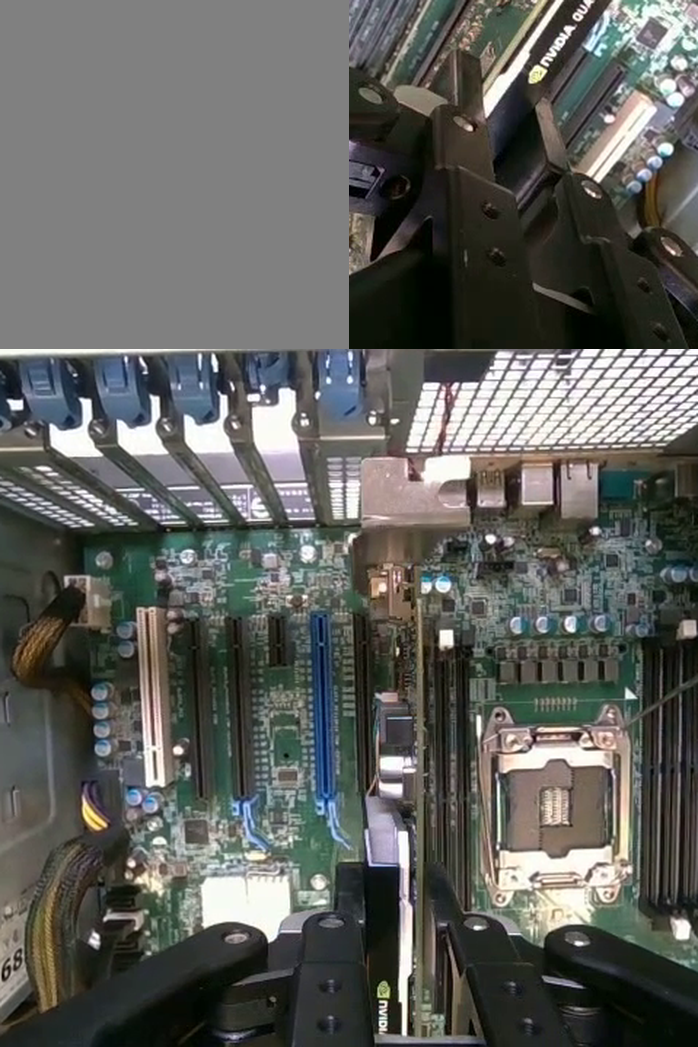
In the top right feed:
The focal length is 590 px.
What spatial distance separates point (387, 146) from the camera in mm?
108

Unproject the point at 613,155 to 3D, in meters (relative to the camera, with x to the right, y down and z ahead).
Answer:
(0.045, -0.010, 0.303)

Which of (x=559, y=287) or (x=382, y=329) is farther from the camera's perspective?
(x=559, y=287)

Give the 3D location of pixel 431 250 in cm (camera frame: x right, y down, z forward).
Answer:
(-1.4, 1.1, 8.8)

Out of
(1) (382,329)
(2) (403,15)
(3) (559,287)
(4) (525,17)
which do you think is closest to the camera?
(1) (382,329)

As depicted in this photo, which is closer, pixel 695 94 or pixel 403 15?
pixel 403 15

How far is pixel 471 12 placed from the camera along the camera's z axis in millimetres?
154

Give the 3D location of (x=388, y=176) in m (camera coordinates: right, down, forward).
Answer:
(-0.026, 0.000, 0.111)

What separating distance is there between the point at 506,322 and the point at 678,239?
65 mm

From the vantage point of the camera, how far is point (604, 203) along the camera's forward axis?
0.417 feet

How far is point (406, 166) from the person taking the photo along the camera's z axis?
0.365ft

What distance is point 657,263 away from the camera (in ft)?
0.387

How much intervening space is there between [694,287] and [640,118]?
0.188 meters

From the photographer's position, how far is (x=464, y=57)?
143 millimetres

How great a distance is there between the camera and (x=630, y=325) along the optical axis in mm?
85

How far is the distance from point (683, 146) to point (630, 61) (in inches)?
2.35

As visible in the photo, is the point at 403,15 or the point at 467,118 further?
the point at 403,15

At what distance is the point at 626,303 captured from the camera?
0.293 ft

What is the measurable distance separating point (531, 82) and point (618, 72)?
6.16 inches

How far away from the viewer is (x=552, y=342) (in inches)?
3.34

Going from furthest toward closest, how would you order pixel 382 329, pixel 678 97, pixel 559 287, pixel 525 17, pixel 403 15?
pixel 678 97 > pixel 403 15 > pixel 525 17 > pixel 559 287 > pixel 382 329

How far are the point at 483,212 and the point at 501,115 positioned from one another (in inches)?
2.02

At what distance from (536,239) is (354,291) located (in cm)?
5.6
